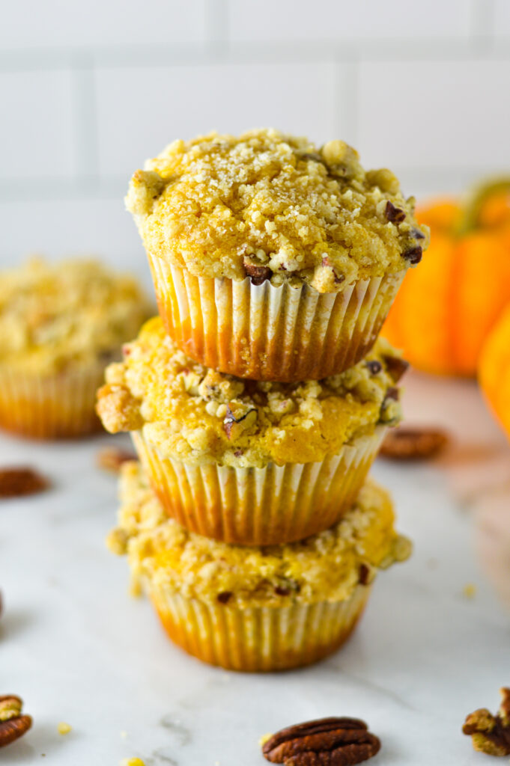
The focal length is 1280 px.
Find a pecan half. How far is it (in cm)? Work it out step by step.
Location: (413, 443)
Endpoints: (381, 446), (448, 440)
Size in the image = sqrt((448 - 381)^2 + (446 - 440)^2) = 67 px
Actual size: about 2.5 cm
Distance from the camera = focal length * actual size / size in the image = 1280 * 2.5 / 67 = 47.8 cm
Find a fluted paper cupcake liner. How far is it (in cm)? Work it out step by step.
Location: (271, 322)
Endpoints: (160, 313), (379, 329)
Size in the image = sqrt((379 - 160)^2 + (329 - 313)^2) = 220 px
Actual size: about 5.5 cm
Distance from the camera = focal length * actual size / size in the image = 1280 * 5.5 / 220 = 32.0 cm
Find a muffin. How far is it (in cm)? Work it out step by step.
Location: (249, 439)
Endpoints: (99, 416), (376, 452)
Size in the image = sqrt((376 - 99)^2 + (452 - 416)^2) = 279 px
Actual size: about 7.3 cm
Distance from the camera = focal length * actual size / size in the image = 1280 * 7.3 / 279 = 33.5 cm
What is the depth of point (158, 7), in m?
0.609
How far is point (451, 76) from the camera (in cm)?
64.0
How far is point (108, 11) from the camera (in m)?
0.611
